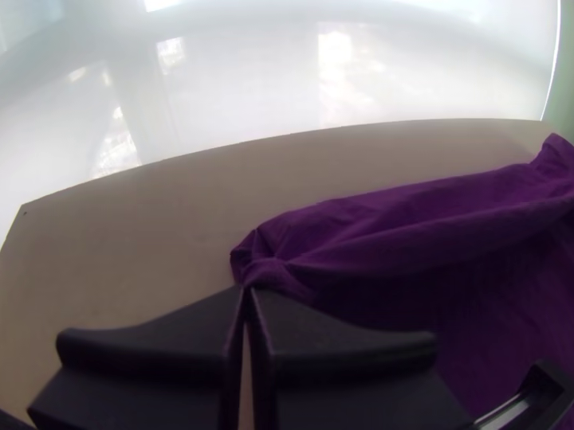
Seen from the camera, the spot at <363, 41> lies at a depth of 39.4 cm.
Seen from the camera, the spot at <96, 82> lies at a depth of 30.9 cm.
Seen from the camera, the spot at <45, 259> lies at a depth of 19.6 cm.
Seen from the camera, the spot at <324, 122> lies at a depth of 47.8 cm.
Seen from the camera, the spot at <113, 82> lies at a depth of 32.1 cm.
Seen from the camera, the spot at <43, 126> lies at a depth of 30.8 cm.
